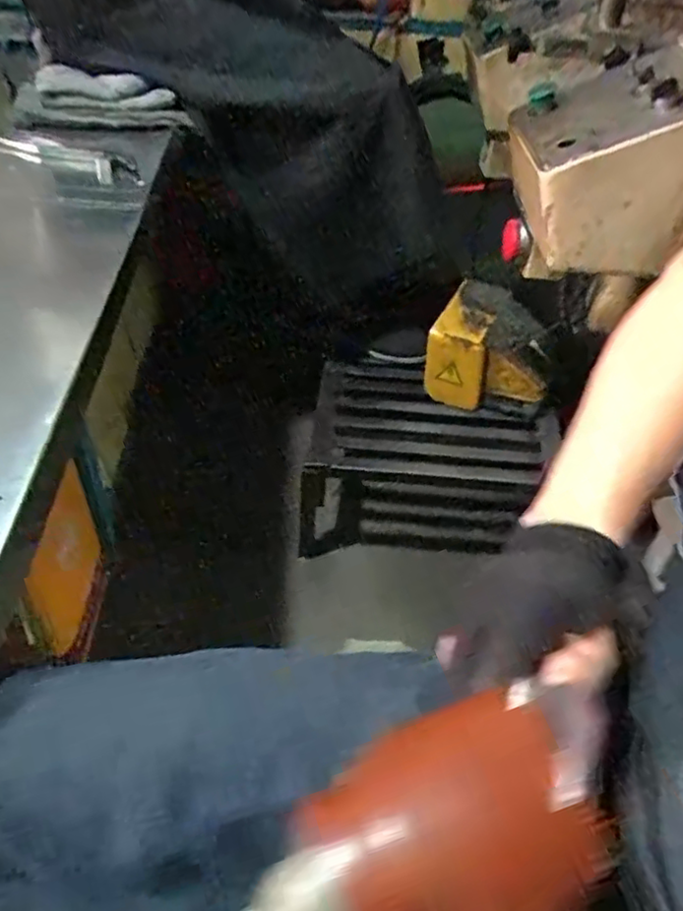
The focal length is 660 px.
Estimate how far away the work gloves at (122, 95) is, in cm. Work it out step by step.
Endpoints: (36, 92), (186, 112)
Actual size: about 21.6 cm
Apparent size = sqrt((186 - 36)^2 + (112 - 92)^2) = 151 px
Depth = focal length * actual size / apparent size = 660 * 21.6 / 151 = 94.4 cm
